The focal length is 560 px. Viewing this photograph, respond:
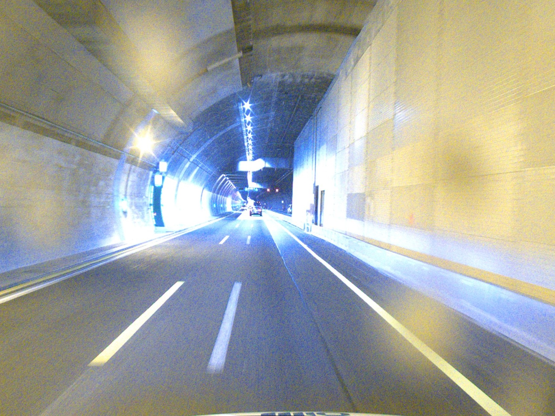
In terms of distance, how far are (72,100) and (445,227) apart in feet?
31.7

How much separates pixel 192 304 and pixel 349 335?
286cm

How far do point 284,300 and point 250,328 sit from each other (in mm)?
2188

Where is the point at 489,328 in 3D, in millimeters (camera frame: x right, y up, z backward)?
(2750, -1485, -7286)

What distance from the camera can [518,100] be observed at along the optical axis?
8.48 metres

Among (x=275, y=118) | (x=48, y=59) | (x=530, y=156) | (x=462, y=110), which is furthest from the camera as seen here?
(x=275, y=118)

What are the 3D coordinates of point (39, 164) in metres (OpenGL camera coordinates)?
(-5.93, 1.04, -13.93)

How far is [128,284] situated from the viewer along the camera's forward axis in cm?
1087

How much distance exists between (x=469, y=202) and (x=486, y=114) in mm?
1604

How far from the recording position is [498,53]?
933 cm

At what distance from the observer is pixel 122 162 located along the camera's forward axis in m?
21.6

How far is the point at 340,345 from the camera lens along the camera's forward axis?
6.27 m

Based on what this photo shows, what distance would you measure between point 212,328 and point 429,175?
7.60 metres

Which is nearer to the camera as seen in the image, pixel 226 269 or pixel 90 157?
pixel 226 269

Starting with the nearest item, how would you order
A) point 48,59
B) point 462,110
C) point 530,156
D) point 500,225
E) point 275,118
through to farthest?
1. point 530,156
2. point 500,225
3. point 462,110
4. point 48,59
5. point 275,118

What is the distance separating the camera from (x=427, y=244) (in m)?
12.8

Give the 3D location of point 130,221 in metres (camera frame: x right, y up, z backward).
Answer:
(-6.25, -0.53, -23.85)

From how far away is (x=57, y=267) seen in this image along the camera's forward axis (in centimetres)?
1277

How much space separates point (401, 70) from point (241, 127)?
1107 inches

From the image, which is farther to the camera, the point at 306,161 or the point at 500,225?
the point at 306,161

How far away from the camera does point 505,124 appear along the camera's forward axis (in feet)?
29.5

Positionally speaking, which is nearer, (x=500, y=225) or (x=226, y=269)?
(x=500, y=225)

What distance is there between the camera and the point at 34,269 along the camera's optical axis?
12.3m
